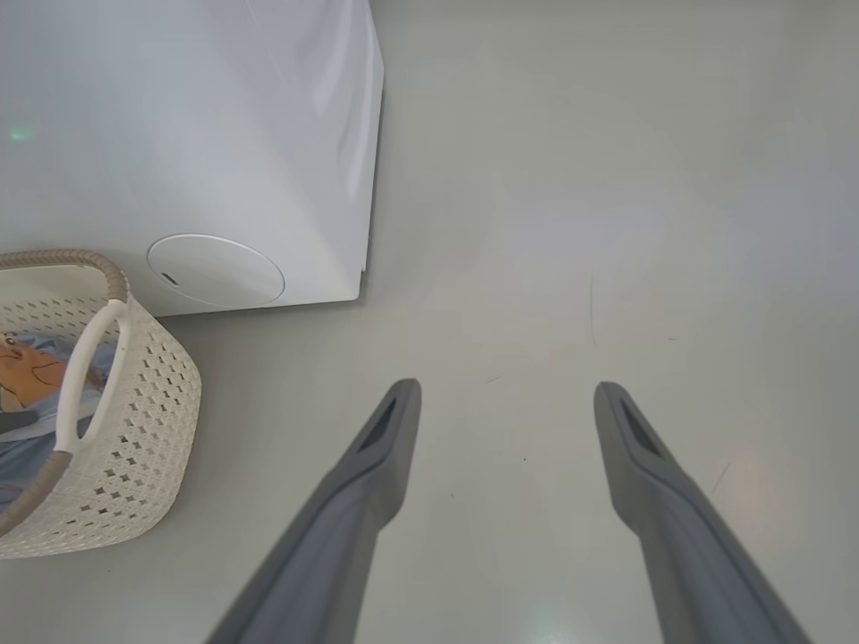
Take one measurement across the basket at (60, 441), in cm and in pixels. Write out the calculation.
Actual size: about 21.7 cm
Endpoints: (60, 250), (60, 552)
Size in the image = 552 - 250 = 302 px
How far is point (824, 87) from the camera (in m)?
0.60
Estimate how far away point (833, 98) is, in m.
0.58
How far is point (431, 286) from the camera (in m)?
0.45
